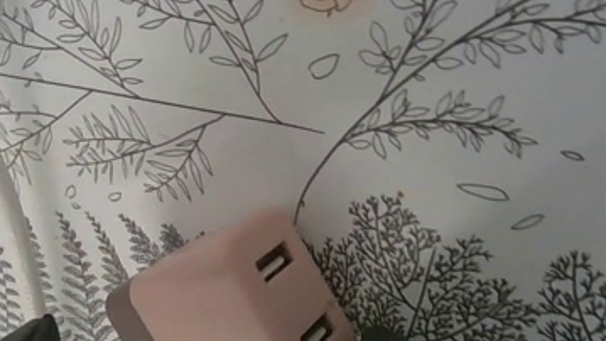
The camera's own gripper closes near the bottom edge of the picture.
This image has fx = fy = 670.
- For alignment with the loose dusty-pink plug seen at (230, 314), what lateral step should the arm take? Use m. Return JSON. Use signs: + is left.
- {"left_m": -0.005}
